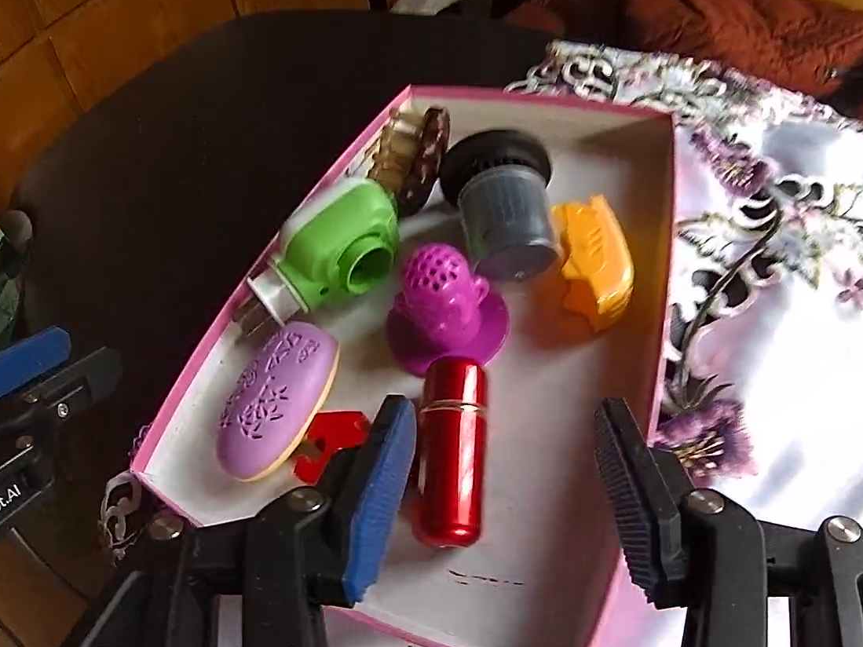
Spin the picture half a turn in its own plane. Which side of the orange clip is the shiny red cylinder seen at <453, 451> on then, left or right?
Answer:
Right
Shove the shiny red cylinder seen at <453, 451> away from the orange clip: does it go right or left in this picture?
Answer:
Left
